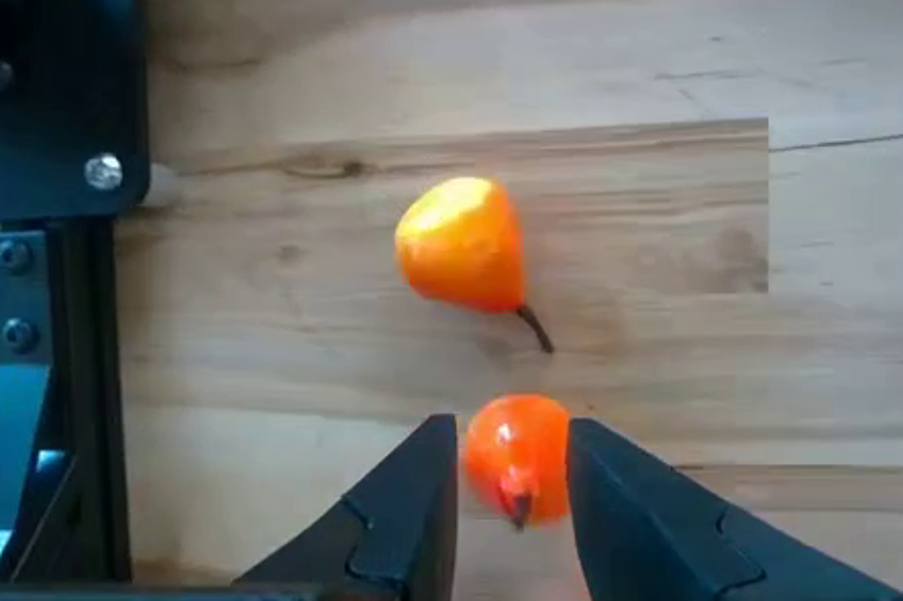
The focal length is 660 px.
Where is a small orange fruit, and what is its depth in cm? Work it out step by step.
Position in the image: (514, 455)
Edges: (517, 394), (517, 526)
Apparent size = 526 - 394 = 132 px
True size ≈ 3.3 cm
Distance = focal length · true size / apparent size = 660 · 3.3 / 132 = 16.5 cm
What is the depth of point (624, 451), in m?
0.086
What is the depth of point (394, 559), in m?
0.061
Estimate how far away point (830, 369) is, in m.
0.166
